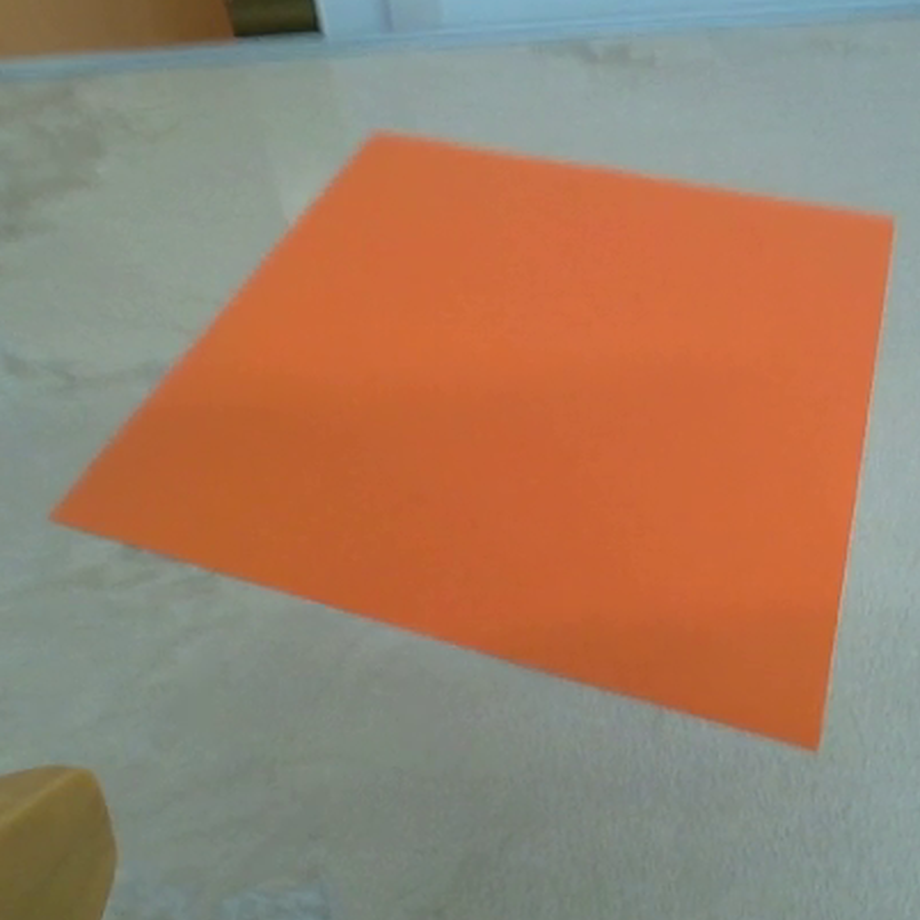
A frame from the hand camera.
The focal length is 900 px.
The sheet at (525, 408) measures 7.7in across.
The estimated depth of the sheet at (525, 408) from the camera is 9.8in.
